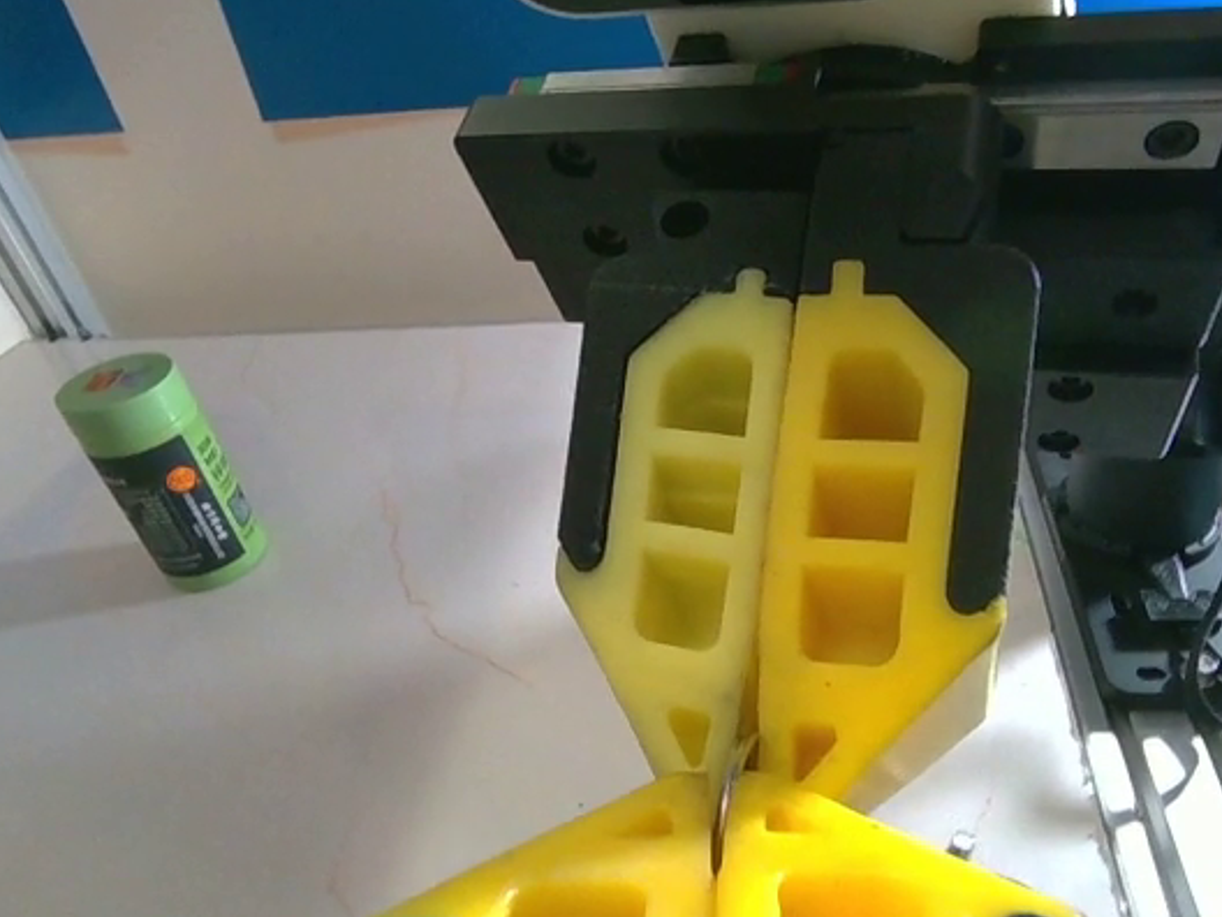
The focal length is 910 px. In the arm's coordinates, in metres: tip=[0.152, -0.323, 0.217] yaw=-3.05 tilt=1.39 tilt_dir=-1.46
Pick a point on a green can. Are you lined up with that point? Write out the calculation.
Green can: at (165, 466)
Spot straight below the gripper: below the picture
Error right in the picture ≈ -0.257 m
Error up in the picture ≈ 0.274 m
Picture right, in the arm's axes = (cos(yaw), sin(yaw)) = (cos(-3.05), sin(-3.05)) = (-0.996, -0.091)
Picture up, in the arm's axes = (-sin(yaw), cos(yaw)) = (0.091, -0.996)
Move = error right × picture right + error up × picture up = -0.257 × (-0.996, -0.091) + 0.274 × (0.091, -0.996) = (0.281, -0.250) m
Goal = tip + move = (0.152, -0.323) + (0.281, -0.250) = (0.433, -0.573) m
Distance to move = √(0.281² + (-0.250)²) = 0.376 m
Lined up (within 0.02 m)? 0.376 ≥ 0.02, so no
